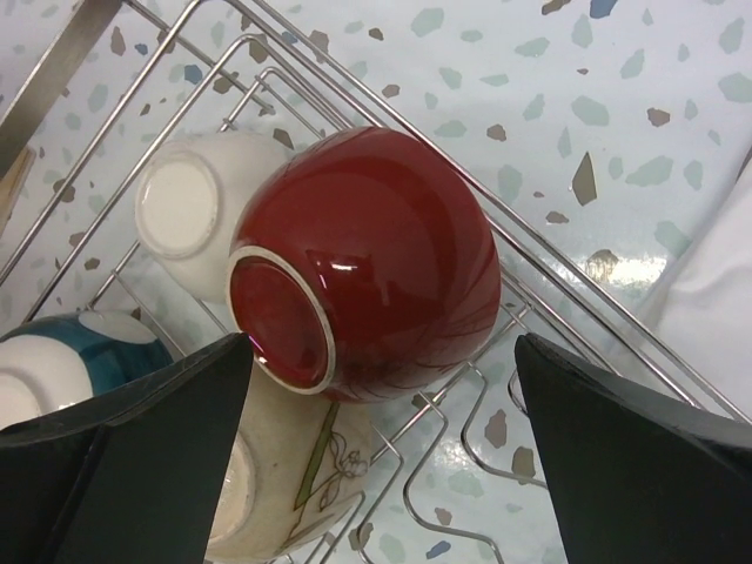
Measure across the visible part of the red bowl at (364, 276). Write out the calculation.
Real size ≈ 9.9 cm
Opposite edges: (294, 160), (429, 382)
Size in the image = √((429 - 294)² + (382 - 160)²) = 260 px
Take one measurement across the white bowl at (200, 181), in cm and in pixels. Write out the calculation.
Real size ≈ 7.9 cm
Opposite edges: (167, 271), (230, 132)
Size in the image = √((230 - 167)² + (271 - 132)²) = 153 px
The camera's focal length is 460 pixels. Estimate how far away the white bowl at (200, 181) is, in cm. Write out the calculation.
Distance = focal length × real size / size in the image = 460 × 7.9 / 153 = 23.8 cm
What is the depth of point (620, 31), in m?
0.233
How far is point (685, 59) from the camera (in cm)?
22.5
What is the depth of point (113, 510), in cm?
7.7
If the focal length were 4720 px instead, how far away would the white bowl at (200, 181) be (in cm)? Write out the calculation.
Distance = focal length × real size / size in the image = 4720 × 7.9 / 153 = 243.7 cm
